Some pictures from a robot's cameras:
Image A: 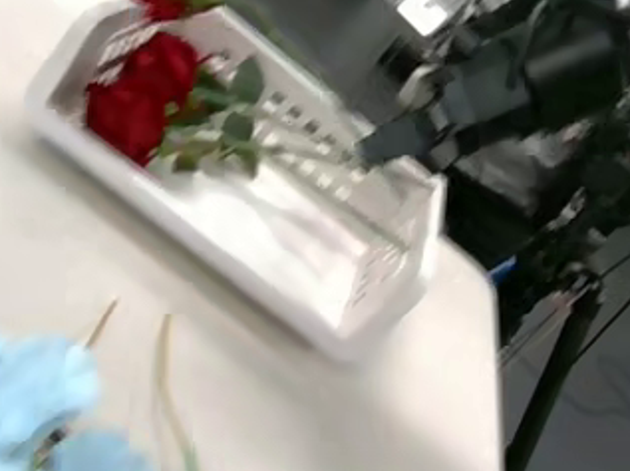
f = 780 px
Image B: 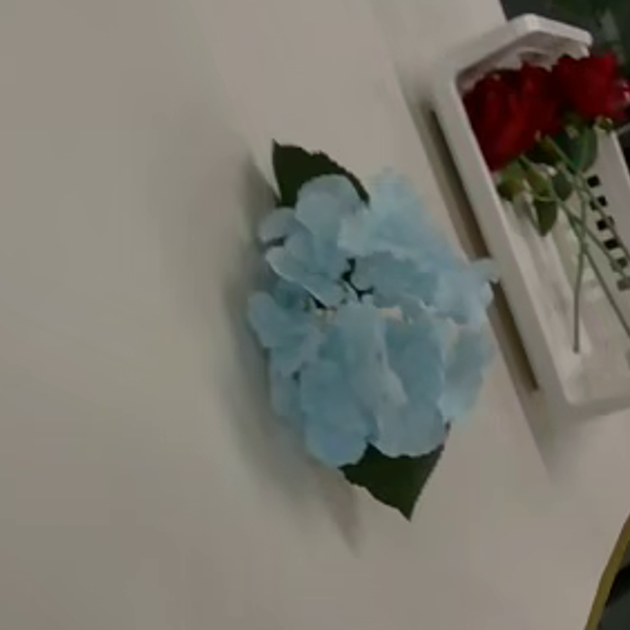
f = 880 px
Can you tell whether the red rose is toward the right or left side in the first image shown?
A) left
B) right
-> A) left
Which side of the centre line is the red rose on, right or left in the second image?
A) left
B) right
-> B) right
